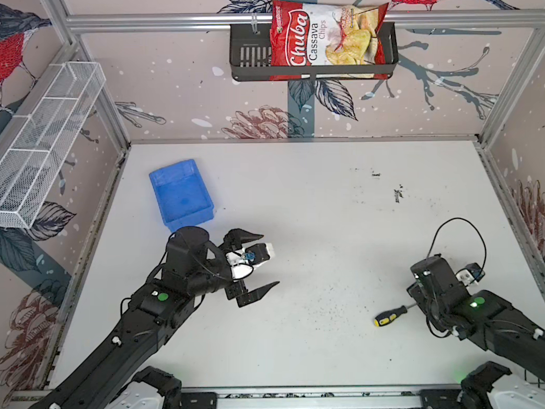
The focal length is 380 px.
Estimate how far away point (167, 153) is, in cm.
122.2
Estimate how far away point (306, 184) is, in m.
1.113
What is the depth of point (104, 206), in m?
1.135
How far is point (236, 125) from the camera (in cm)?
123.9
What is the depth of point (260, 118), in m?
1.217
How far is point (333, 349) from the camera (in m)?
0.830
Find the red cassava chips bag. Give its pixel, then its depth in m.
(301, 33), 0.889 m
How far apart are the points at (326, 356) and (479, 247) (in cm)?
40.0
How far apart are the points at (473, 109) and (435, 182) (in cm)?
27.7
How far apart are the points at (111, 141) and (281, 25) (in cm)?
69.1
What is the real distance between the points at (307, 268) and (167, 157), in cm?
58.0
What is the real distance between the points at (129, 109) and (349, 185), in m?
0.717
